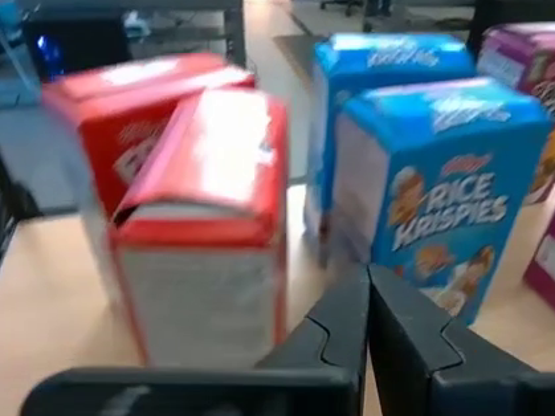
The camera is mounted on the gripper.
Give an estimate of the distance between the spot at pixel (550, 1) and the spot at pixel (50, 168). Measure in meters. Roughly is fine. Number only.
3.23
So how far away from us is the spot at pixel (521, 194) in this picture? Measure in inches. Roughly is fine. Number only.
6
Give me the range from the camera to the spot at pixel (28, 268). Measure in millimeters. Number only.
265
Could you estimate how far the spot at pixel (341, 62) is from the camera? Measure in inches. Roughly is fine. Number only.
7
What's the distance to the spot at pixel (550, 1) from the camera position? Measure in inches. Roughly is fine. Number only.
108
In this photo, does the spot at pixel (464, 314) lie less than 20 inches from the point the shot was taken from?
yes
